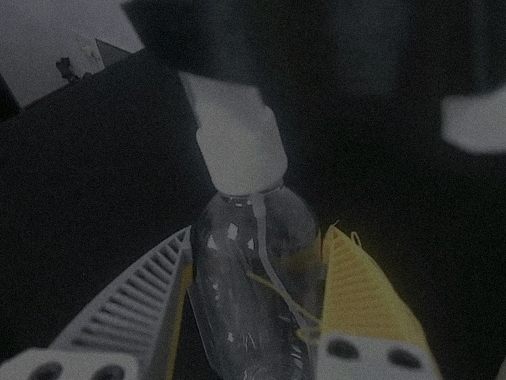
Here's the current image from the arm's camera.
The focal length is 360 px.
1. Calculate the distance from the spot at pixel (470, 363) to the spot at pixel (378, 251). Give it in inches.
4.5
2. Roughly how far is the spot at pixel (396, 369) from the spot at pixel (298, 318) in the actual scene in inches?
1.9
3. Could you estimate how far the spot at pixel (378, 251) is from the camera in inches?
12.9
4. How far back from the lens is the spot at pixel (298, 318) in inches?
4.7
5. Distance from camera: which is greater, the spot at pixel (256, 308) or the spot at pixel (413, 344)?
spot at pixel (256, 308)
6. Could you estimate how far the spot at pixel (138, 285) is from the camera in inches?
3.7
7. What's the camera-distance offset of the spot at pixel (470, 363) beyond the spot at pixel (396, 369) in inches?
6.3
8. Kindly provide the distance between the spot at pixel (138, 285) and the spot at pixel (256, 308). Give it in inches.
1.6
